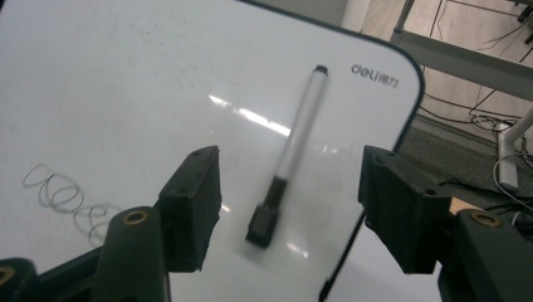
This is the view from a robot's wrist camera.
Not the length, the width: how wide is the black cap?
Something like 0.015m.
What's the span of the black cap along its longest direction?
Around 0.026m, longest side.
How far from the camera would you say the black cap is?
The camera is 0.171m from the black cap.
